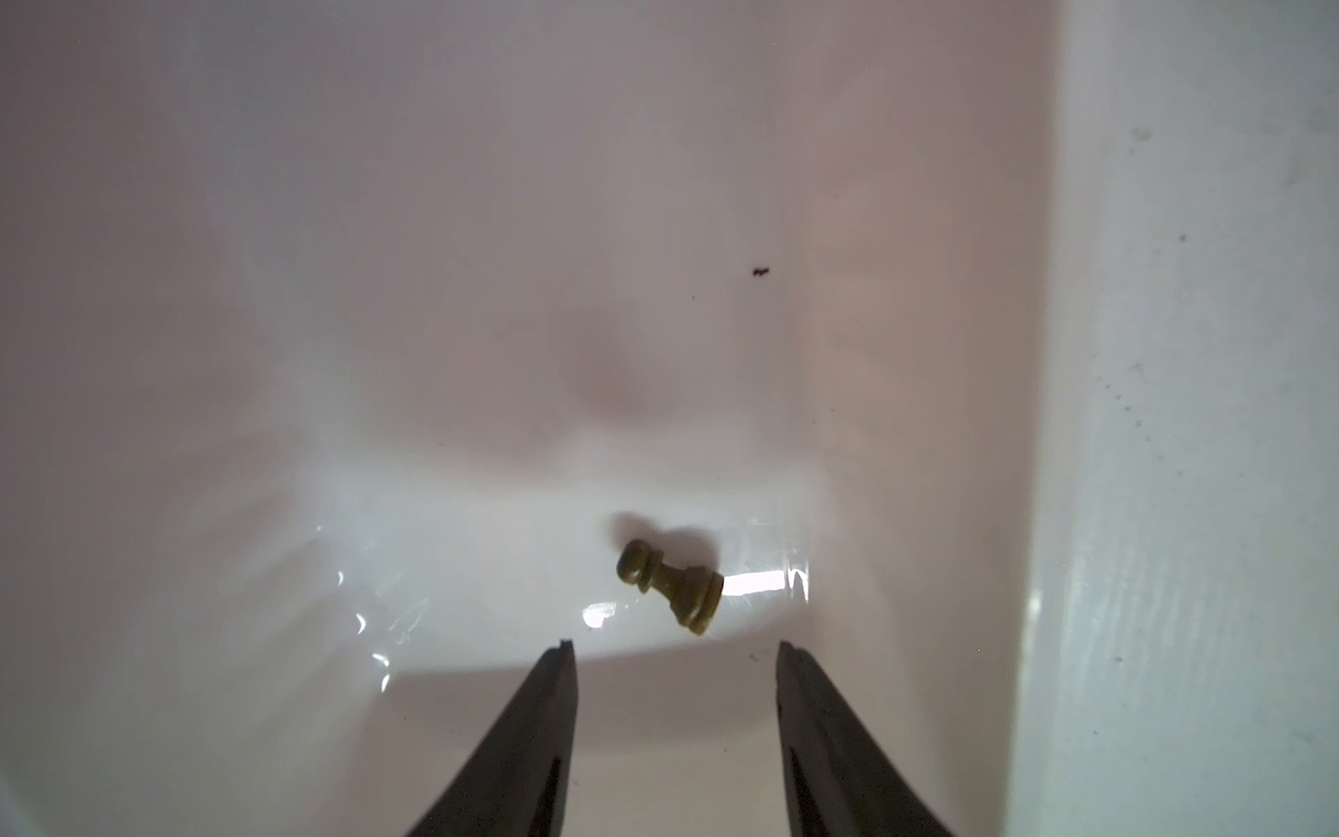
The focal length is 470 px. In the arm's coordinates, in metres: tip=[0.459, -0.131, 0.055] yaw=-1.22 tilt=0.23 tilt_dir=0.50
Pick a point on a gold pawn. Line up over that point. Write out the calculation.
Gold pawn: at (694, 585)
Going straight down, the gripper lands at: (675, 581)
Gap right in the image ~ 0.005 m
Gap up in the image ~ -0.001 m
Image right, in the arm's axes = (cos(yaw), sin(yaw)) = (cos(-1.22), sin(-1.22)) = (0.344, -0.939)
Image up, in the arm's axes = (-sin(yaw), cos(yaw)) = (0.939, 0.344)
Move = gap right * image right + gap up * image up = 0.005 * (0.344, -0.939) + (-0.001) * (0.939, 0.344) = (0.001, -0.005) m
New position = tip + move = (0.459, -0.131) + (0.001, -0.005) = (0.460, -0.136) m
Length of the move = sqrt(0.001**2 + (-0.005)**2) = 0.005 m
Lined up before the move (within 0.02 m)? 0.005 < 0.02, so yes
